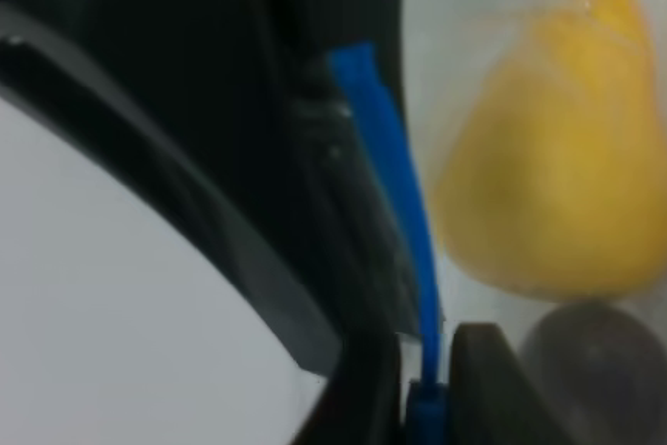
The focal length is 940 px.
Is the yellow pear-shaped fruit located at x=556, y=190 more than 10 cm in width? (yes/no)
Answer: No
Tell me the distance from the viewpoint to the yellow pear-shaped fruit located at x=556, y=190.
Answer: 22.6 cm
